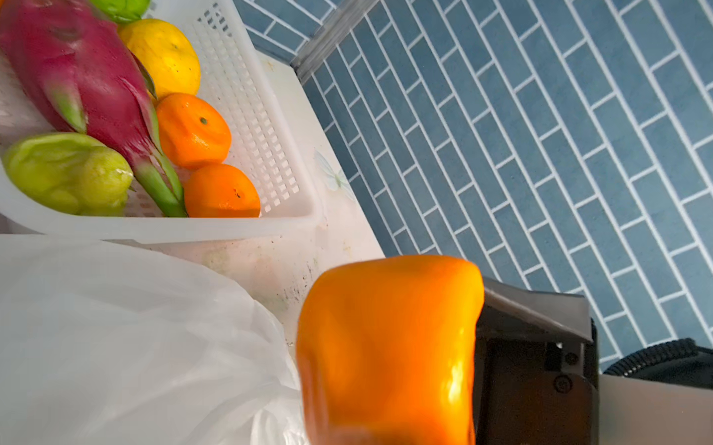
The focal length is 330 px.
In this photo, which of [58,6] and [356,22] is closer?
[58,6]

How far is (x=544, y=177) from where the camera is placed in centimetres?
58.6

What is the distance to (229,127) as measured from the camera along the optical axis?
0.436 m

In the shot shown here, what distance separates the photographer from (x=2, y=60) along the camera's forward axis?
32.6 cm

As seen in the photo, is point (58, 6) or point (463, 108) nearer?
point (58, 6)

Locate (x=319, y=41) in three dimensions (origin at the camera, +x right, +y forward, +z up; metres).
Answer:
(-0.076, 0.780, 0.355)

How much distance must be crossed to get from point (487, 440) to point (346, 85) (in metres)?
0.754

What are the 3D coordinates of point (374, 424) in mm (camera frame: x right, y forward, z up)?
(4, 72, -44)

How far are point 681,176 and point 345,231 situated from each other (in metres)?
0.539

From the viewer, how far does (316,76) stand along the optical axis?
82.0 centimetres

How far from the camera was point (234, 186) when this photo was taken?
0.368m

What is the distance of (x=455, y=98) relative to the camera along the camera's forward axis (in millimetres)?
662

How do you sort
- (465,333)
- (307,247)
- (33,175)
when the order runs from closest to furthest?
1. (465,333)
2. (33,175)
3. (307,247)

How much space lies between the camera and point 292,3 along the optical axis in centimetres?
68.9

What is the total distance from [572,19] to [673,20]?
132 millimetres

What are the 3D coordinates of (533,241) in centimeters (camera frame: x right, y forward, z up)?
(33.1, 59.9, -3.7)

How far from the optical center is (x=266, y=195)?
0.411m

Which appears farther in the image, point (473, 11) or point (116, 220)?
point (473, 11)

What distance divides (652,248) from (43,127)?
2.558 ft

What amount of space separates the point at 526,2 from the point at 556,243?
0.387 meters

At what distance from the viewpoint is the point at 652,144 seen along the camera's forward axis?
50.8 centimetres

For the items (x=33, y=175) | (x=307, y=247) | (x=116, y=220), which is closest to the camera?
(x=116, y=220)

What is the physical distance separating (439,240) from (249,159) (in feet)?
1.378
